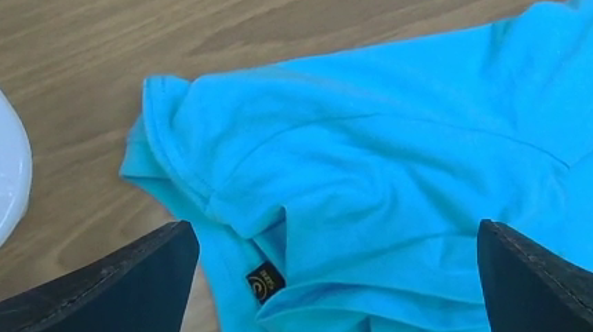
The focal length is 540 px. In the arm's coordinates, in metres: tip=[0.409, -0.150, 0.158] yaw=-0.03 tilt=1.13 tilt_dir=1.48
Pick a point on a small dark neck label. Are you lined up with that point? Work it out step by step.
Small dark neck label: pixel (265, 280)
Spot straight below the gripper: (315, 264)
Offset right in the picture ≈ -0.025 m
Offset up in the picture ≈ -0.007 m
Picture right, in the arm's axes = (cos(yaw), sin(yaw)) = (cos(-0.03), sin(-0.03)) = (1.000, -0.030)
Picture up, in the arm's axes = (-sin(yaw), cos(yaw)) = (0.030, 1.000)
Move = offset right × picture right + offset up × picture up = -0.025 × (1.000, -0.030) + (-0.007) × (0.030, 1.000) = (-0.025, -0.006) m
Goal = tip + move = (0.409, -0.150) + (-0.025, -0.006) = (0.384, -0.156) m
Length of the move = √((-0.025)² + (-0.006)²) = 0.026 m
Lined up (within 0.02 m)? 0.026 ≥ 0.02, so no
